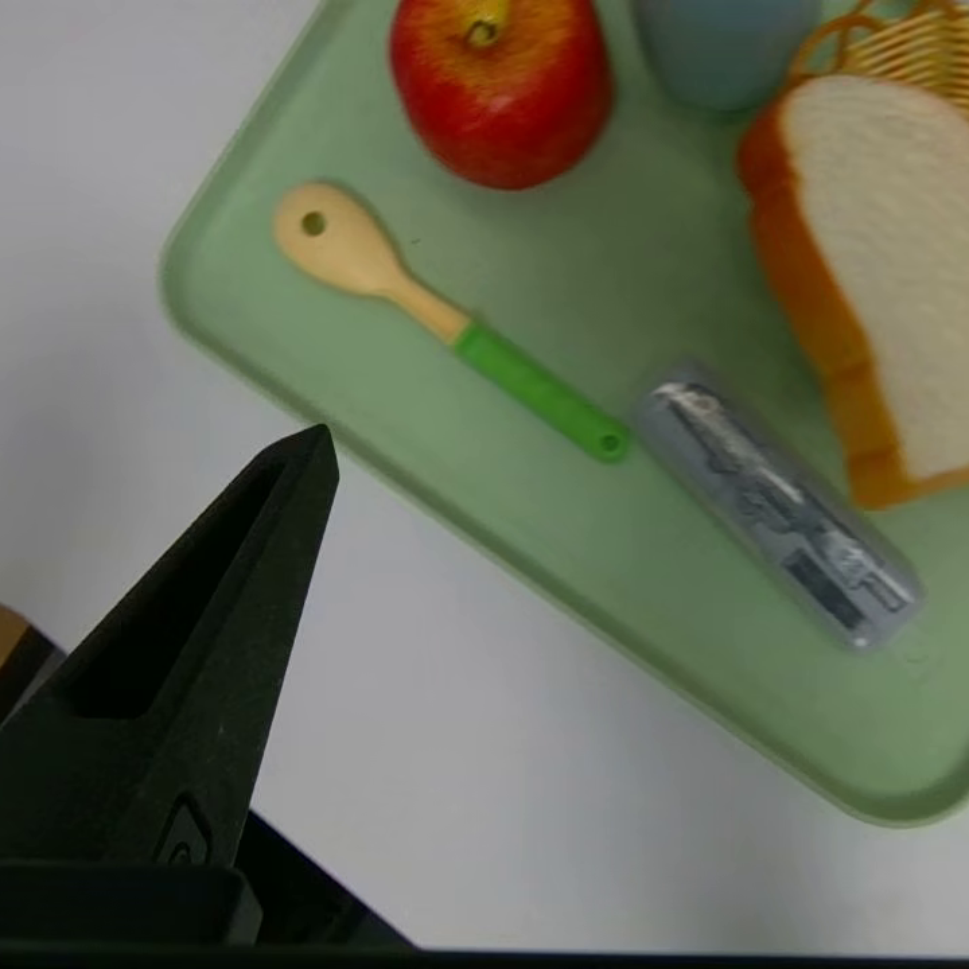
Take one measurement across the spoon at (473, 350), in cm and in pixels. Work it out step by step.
Physical span ≈ 16.8 cm
Opposite edges: (282, 197), (611, 461)
Apparent span = √((611 - 282)² + (461 - 197)²) = 422 px
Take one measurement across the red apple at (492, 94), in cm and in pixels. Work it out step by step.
Physical span ≈ 7.4 cm
Opposite edges: (400, 94), (611, 94)
Apparent span = 611 - 400 = 211 px
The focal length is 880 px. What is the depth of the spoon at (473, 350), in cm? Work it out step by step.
Depth = focal length · physical span / apparent span = 880 · 16.8 / 422 = 35.0 cm
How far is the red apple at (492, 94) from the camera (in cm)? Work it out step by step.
Depth = focal length · physical span / apparent span = 880 · 7.4 / 211 = 30.9 cm
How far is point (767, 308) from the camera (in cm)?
33.1
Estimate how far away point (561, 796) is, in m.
0.33
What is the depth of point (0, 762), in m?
0.07
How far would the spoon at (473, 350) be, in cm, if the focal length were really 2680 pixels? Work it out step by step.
Depth = focal length · physical span / apparent span = 2680 · 16.8 / 422 = 106.7 cm
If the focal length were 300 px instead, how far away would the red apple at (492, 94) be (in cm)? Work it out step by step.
Depth = focal length · physical span / apparent span = 300 · 7.4 / 211 = 10.5 cm
